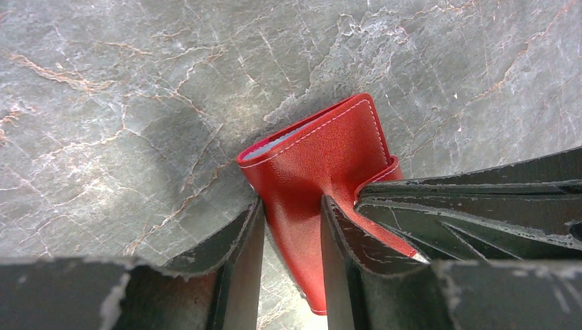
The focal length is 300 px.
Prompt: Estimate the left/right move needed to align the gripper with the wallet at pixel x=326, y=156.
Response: 1.7 centimeters to the right.

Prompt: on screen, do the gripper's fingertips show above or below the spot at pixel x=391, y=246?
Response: Above.

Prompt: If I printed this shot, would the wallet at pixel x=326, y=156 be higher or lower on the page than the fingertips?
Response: Higher.

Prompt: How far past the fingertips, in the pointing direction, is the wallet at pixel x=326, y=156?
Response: 1.2 centimeters.

